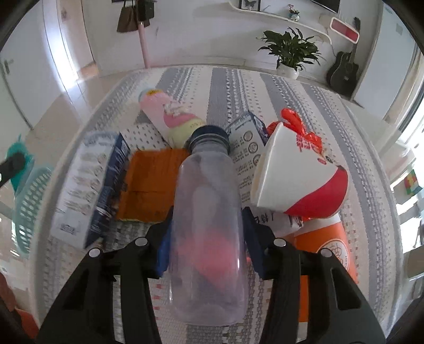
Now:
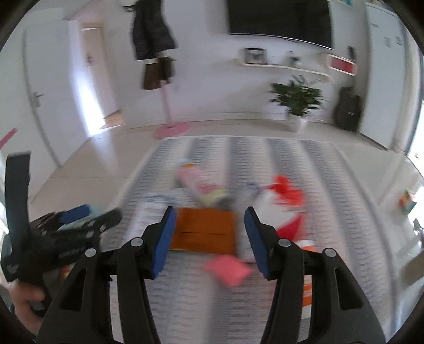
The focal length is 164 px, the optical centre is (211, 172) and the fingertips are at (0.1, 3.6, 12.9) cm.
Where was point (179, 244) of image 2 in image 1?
[131, 212]
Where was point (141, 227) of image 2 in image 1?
[76, 183]
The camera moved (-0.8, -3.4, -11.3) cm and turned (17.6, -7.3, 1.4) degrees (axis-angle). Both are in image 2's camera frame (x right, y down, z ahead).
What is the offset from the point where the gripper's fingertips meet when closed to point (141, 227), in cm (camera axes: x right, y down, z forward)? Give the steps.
In image 1: (76, 183)
Lens distortion: too large to triangulate
Depth by eye ≈ 23.9 cm
Right of the camera ≈ -11.4 cm
Down from the camera ≈ 9.1 cm
Offset = (right, down, depth) - fingertips = (-11.4, 9.1, 23.9) - (0.1, 3.6, 12.9) = (-11.5, 5.5, 11.0) cm
Would the fingertips close on that exact spot? no
